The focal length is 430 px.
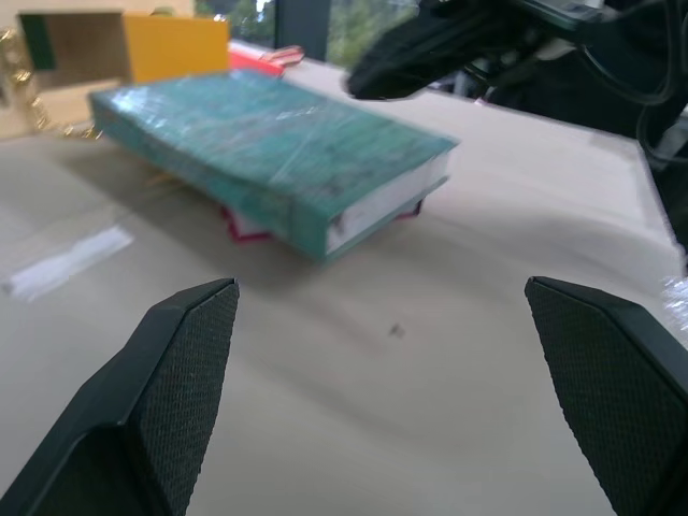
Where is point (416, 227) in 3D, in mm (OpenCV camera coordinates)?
(56, -27, 332)

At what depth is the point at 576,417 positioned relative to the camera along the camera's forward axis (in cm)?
8.0

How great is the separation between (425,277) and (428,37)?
0.461 feet

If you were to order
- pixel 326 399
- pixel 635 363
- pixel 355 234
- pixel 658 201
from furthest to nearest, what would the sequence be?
pixel 658 201 > pixel 355 234 > pixel 326 399 > pixel 635 363

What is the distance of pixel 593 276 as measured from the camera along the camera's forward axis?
30.7 cm

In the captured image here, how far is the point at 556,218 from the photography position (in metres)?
0.380

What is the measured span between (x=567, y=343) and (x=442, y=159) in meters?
0.254

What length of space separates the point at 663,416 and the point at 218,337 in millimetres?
77

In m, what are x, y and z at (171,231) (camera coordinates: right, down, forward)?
(-0.115, -0.020, 0.281)

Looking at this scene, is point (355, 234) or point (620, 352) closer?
point (620, 352)

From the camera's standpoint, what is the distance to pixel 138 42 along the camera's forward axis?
1.397 feet

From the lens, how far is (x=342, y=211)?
0.230 m

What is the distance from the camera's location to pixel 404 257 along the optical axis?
294 millimetres

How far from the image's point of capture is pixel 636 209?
0.428 m

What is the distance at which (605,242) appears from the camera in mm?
355

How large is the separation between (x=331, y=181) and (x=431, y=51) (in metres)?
0.088

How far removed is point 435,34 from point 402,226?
14.7cm

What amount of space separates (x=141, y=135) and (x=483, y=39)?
229 mm

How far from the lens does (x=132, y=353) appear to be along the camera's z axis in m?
0.065

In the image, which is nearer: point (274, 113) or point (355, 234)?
point (355, 234)

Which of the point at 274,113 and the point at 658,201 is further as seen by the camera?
the point at 658,201

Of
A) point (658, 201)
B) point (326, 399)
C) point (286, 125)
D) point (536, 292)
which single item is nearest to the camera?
point (536, 292)

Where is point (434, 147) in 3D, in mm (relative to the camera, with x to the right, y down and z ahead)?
(67, -85, 316)
